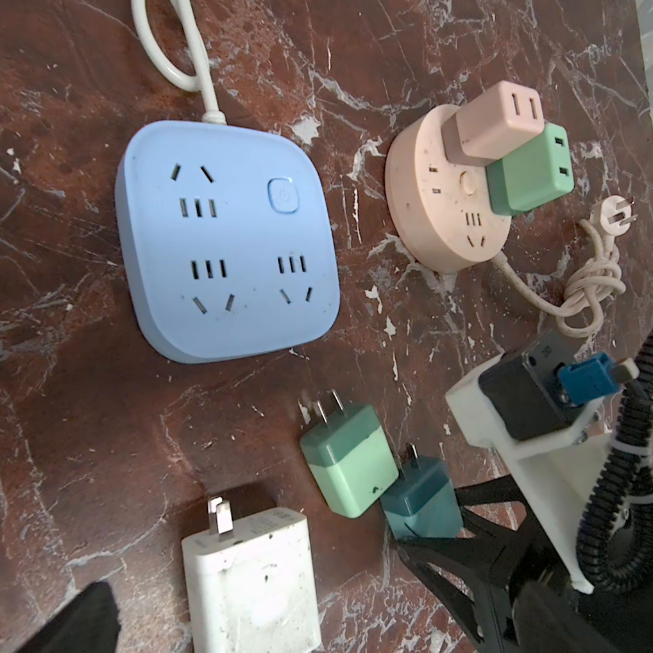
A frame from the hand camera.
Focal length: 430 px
Query: If y grows downward from the top of the photo, does the white charger have a smaller y than the round pink strip at (448,200)?
Result: no
Query: Dragging the round pink strip at (448,200) to the left in the image: away from the centre or toward the centre?
Result: toward the centre
Query: By the rule that equal-sized things look smaller with distance, which of two equal-sized objects at these positions would seem largest, the round pink strip at (448,200) or the blue power strip at (228,240)?
Result: the blue power strip
Query: Which direction, right or left as seen by the camera, moves the white charger horizontally farther from the round pink strip at (448,200)?
Result: left
Query: Suppose the blue power strip at (228,240) moved straight down the image without any sideways drift. Would it end up in the right half of the frame?
Result: no
